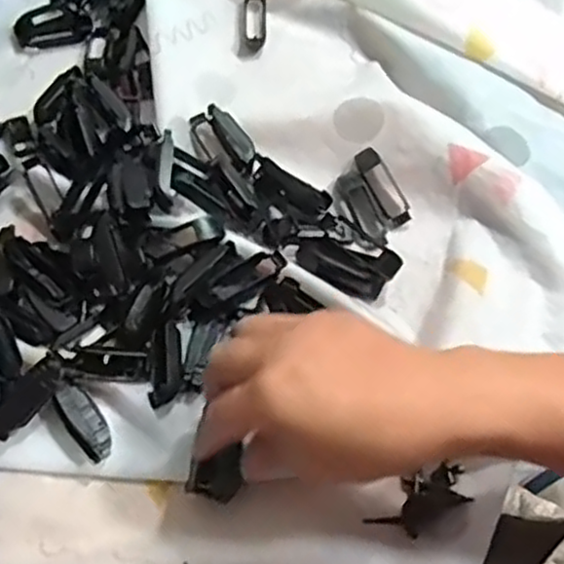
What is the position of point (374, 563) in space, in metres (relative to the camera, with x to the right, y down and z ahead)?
(0.047, 0.143, 0.373)

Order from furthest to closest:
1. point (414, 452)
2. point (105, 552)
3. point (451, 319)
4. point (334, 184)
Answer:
1. point (334, 184)
2. point (451, 319)
3. point (105, 552)
4. point (414, 452)

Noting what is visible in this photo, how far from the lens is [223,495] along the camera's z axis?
375 millimetres

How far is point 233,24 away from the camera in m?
0.54

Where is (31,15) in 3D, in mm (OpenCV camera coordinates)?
(-189, -202, 527)

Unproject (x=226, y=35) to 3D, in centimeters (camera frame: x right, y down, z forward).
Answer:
(-4.2, -18.5, 53.4)

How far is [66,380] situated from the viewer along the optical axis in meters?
0.39

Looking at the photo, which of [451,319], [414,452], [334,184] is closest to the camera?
[414,452]

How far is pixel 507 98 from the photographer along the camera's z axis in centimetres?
48.9

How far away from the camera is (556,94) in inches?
19.26

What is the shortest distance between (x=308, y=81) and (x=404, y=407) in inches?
11.56

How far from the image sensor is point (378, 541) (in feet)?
1.24

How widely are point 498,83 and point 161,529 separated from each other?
0.36 meters

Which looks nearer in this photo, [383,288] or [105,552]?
[105,552]

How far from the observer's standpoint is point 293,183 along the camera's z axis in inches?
18.28

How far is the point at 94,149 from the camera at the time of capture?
466 mm

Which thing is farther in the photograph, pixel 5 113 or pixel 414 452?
pixel 5 113

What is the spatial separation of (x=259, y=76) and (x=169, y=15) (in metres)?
0.08

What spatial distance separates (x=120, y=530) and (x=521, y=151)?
0.34m

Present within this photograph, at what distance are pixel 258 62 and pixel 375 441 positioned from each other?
327 millimetres

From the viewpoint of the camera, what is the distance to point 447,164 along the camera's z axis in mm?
467

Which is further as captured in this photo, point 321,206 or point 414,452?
point 321,206

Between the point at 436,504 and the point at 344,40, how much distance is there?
331 millimetres
